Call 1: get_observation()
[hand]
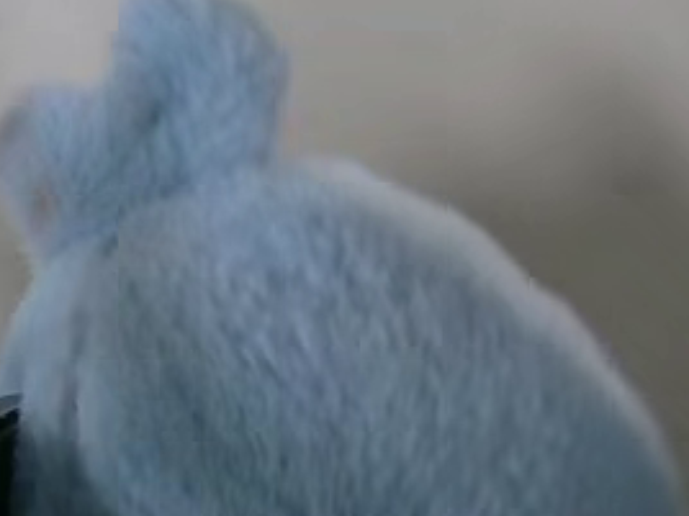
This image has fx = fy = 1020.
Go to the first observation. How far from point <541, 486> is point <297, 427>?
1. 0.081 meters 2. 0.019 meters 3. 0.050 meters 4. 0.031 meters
2

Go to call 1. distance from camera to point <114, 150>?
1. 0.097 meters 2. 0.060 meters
1

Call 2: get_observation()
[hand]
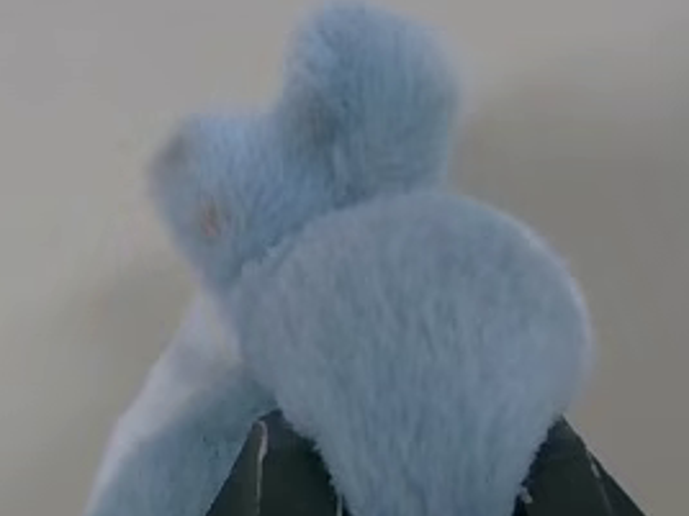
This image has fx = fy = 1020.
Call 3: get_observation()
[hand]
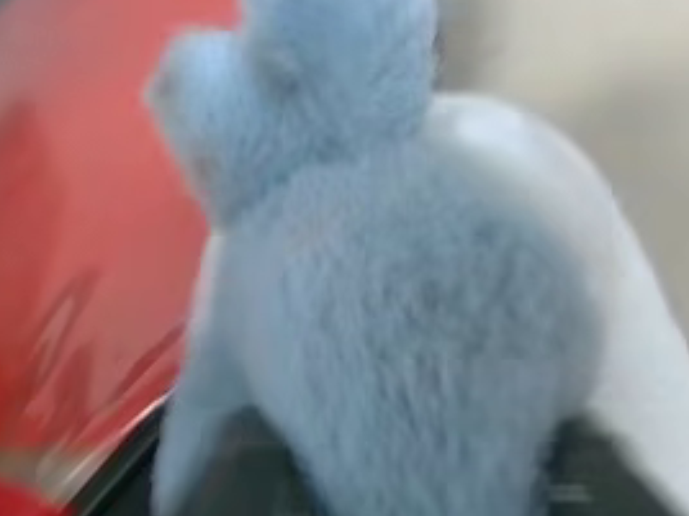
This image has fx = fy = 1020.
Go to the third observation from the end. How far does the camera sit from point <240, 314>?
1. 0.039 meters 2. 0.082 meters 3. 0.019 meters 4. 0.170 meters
2

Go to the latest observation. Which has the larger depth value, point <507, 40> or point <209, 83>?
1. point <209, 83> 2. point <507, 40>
2

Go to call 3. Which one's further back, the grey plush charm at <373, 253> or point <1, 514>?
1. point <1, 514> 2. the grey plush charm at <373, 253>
1

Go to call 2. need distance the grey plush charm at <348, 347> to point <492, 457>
0.013 meters.

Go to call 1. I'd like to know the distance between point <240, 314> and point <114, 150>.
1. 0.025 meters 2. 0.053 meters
1

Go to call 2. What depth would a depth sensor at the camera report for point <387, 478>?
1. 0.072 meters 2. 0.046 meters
1

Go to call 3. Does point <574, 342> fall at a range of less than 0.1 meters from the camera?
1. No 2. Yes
2

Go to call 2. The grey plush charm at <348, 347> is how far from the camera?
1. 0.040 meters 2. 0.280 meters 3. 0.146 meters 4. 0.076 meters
4

